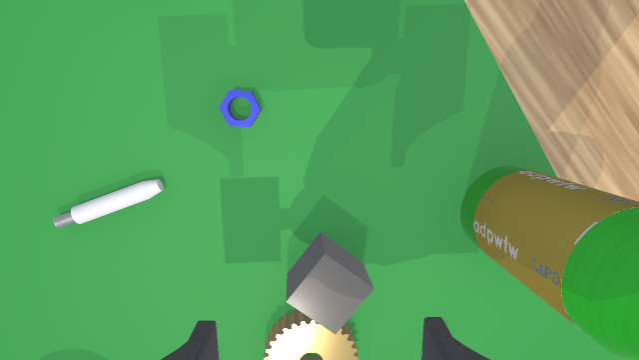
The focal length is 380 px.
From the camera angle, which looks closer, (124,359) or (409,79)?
(409,79)

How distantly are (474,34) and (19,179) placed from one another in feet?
0.741

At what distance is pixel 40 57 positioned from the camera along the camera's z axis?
17.0 cm

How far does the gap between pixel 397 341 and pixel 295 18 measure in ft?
0.578

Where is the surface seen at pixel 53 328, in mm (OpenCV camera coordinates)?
(-137, 76, 197)

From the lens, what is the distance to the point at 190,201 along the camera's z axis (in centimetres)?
18.8

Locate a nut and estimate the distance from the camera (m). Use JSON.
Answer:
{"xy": [228, 112], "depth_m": 0.172}

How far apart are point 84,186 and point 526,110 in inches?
8.64

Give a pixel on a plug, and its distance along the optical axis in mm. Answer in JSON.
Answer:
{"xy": [110, 203], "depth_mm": 177}

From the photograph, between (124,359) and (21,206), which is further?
(124,359)

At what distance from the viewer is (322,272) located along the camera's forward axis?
0.170 m

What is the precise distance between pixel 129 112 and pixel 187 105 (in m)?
0.027

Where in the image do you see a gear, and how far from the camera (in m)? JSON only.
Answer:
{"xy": [307, 339], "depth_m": 0.193}

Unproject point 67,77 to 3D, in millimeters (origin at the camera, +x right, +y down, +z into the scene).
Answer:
(-114, -46, 173)

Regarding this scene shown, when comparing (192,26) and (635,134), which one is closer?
(192,26)

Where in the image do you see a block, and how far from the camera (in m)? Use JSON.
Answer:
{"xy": [327, 283], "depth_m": 0.171}

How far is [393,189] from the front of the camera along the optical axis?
0.194m

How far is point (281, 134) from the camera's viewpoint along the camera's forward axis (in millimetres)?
185

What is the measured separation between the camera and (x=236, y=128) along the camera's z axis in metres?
0.183

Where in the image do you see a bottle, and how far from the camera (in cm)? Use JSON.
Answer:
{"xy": [563, 248], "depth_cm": 12.6}

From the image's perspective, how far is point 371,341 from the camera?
8.32 inches

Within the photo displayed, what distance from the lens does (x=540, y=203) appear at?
0.481 feet
